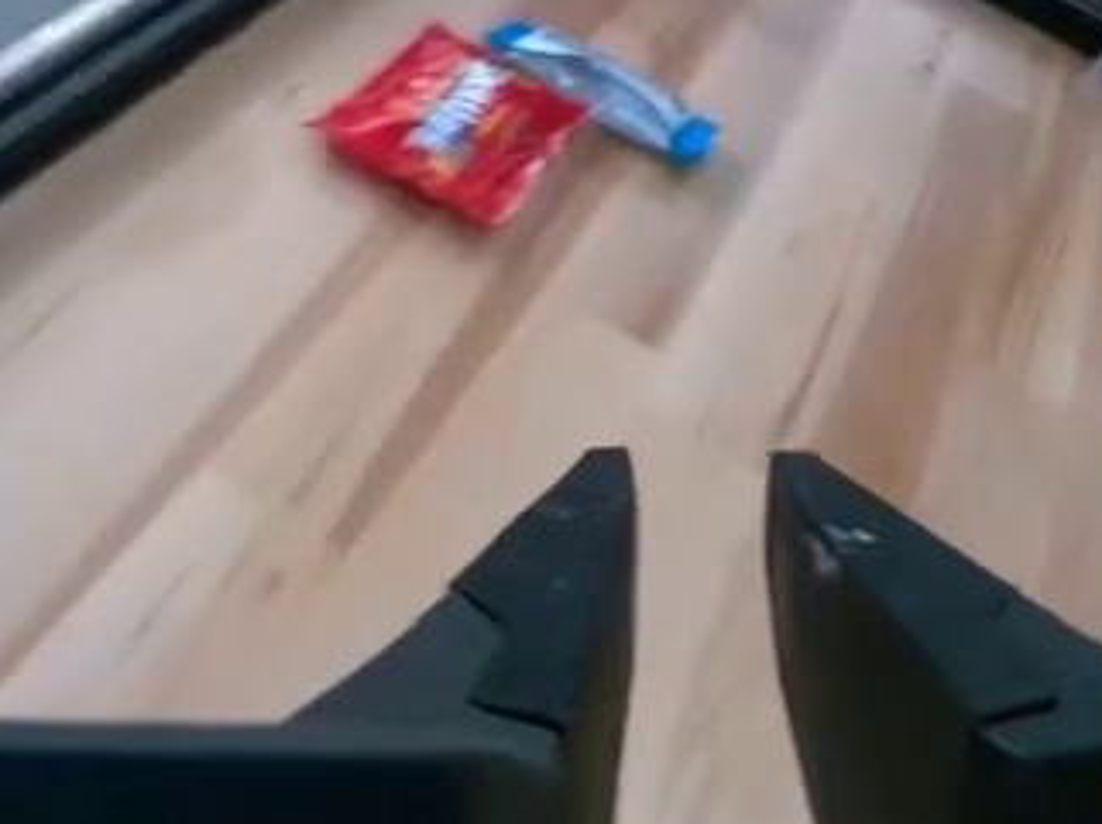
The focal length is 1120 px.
[request] Width across the red packet, please. Measure in m. Return JSON.
[reply] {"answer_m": 0.066}
